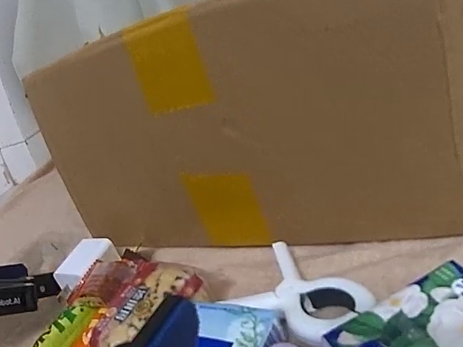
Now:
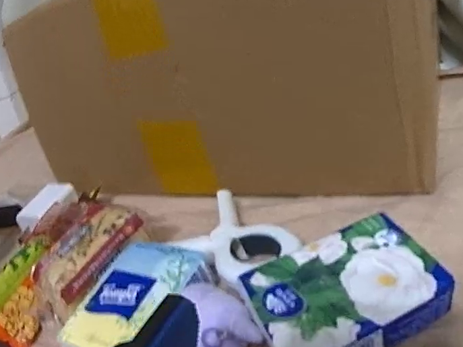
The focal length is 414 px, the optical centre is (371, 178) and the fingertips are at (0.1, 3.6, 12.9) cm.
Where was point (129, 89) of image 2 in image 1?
[173, 143]
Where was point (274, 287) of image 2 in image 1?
[364, 345]
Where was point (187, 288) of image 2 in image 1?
out of view
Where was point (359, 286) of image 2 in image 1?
[446, 336]
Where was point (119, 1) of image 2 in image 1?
[159, 53]
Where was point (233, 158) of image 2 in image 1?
[286, 208]
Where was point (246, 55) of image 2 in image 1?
[301, 108]
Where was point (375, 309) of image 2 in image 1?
out of view
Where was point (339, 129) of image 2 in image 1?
[397, 177]
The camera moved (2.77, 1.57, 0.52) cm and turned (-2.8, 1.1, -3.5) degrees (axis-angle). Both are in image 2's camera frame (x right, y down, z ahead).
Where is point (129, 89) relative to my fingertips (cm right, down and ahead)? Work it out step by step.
In image 1: (173, 143)
Lens distortion: too large to triangulate
Estimated depth ≈ 22.6 cm
Right of the camera ≈ -15.4 cm
Down from the camera ≈ -5.7 cm
From the fingertips = (right, down, depth) - fingertips = (-15.4, -5.7, 22.6) - (0.1, 3.6, 12.9) = (-15.5, -9.3, 9.7) cm
Would closing now pinch that exact spot? no
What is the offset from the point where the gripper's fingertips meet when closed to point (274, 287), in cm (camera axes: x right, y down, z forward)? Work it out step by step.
In image 1: (364, 345)
Lens distortion: noticeable, but triangulation still works here
Corrected for the turn = (364, 345) rotated by (2.8, -1.1, 3.5) degrees = (347, 321)
Parallax in x = 347 - 274 = 73 px
Pixels from centre = 347 - 371 = -24 px
Depth = (focal length · move right - pixels from centre · move ahead) / parallax = (414 · 2.77 - (-24) · 0.52) / 73 = (1146.78 - (-12.48)) / 73 = 1159.26 / 73 = 15.9 cm
Right of the camera ≈ -3.9 cm
Down from the camera ≈ 4.4 cm
From the fingertips = (right, down, depth) - fingertips = (-3.9, 4.4, 15.9) - (0.1, 3.6, 12.9) = (-4.0, 0.8, 3.0) cm
Would closing now pinch that exact spot? no
